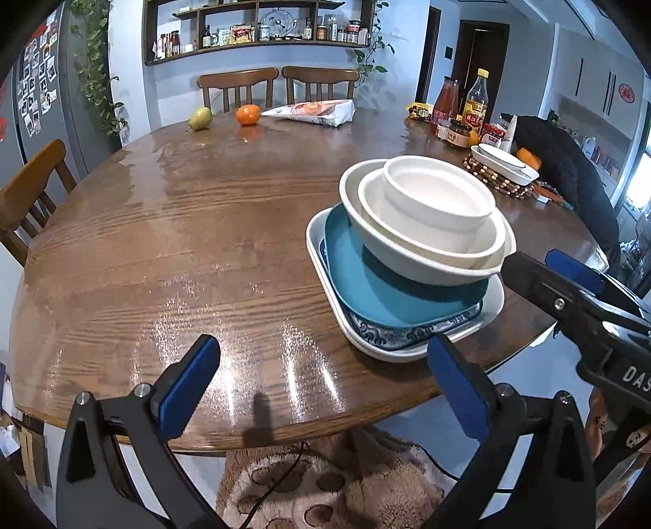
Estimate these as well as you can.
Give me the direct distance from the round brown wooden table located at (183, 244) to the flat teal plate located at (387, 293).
~19.5 centimeters

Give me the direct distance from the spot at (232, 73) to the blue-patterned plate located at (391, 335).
~142.0 centimeters

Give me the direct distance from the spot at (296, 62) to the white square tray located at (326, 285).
~156.5 centimeters

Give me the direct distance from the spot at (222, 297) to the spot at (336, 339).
~9.2 centimeters

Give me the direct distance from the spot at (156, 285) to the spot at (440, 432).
~96.8 centimeters

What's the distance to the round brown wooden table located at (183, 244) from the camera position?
~21.8 centimeters

